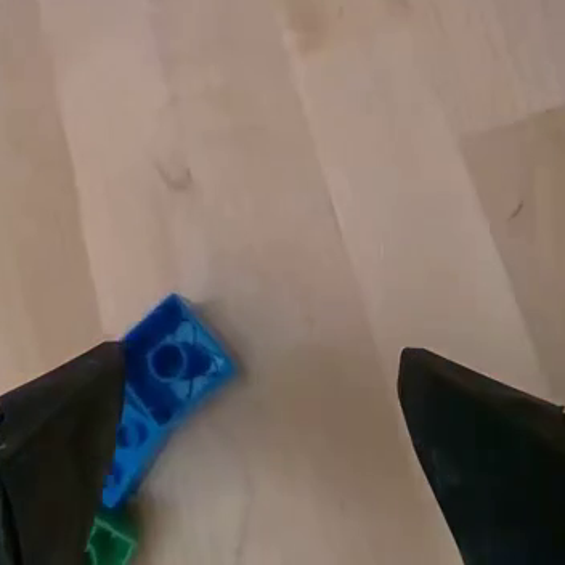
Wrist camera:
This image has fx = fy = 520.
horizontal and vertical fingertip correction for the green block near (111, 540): 1.8 in to the left and 3.1 in down
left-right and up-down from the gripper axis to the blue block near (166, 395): 1.1 in to the left and 1.4 in down
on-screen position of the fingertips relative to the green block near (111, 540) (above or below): above
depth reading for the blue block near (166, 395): 6.6 in
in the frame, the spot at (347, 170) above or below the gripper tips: above
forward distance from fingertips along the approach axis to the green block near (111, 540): 1.2 in
